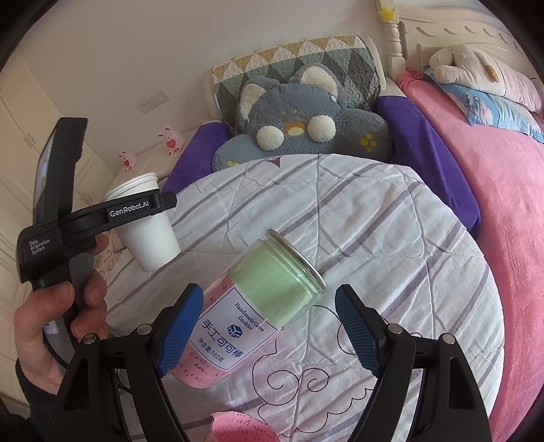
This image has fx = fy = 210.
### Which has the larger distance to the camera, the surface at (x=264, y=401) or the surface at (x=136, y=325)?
surface at (x=136, y=325)

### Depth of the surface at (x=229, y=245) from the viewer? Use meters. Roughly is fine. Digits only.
0.23

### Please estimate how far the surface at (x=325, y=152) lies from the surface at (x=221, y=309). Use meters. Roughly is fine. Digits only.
0.64

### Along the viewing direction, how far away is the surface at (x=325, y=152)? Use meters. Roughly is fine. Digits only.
0.64

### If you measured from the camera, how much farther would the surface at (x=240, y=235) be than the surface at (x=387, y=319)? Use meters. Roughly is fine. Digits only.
0.10

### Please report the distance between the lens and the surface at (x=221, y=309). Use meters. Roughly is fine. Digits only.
0.13

